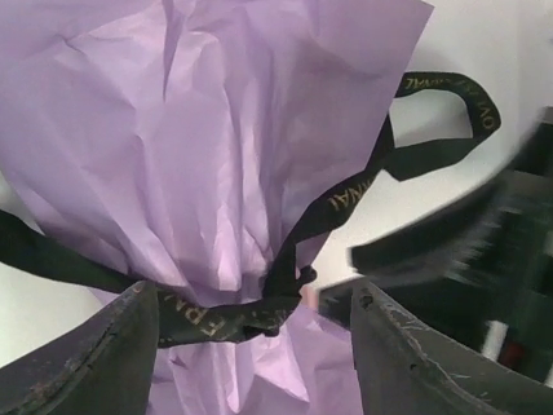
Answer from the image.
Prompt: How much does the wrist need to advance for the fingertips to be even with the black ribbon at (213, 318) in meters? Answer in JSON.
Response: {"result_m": 0.037}

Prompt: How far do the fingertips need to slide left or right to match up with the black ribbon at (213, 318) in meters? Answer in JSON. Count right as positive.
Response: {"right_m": -0.017}

